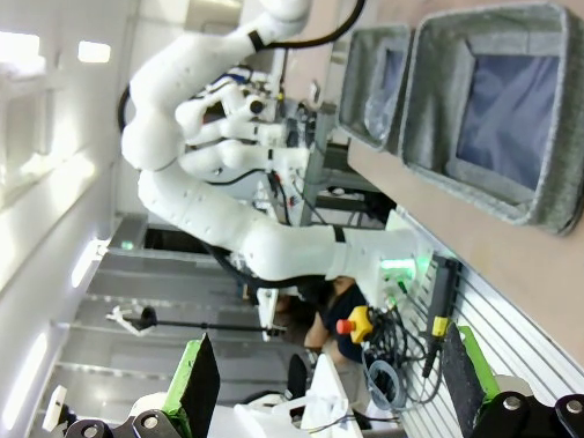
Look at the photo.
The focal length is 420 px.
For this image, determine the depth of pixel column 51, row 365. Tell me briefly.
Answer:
About 2.87 m from the camera.
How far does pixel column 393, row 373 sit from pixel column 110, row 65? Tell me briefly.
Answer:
About 4.67 m.
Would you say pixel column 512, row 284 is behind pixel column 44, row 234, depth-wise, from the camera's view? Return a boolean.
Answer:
False
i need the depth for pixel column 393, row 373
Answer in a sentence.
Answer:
It's 0.92 m away.
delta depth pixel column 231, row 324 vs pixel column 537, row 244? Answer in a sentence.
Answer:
It's 3.36 m farther away.
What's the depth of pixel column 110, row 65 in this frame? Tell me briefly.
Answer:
Approximately 4.37 m.
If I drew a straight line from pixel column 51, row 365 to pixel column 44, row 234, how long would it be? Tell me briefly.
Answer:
~1.05 m
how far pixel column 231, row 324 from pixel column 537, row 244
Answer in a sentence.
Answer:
The distance is about 3.58 m.
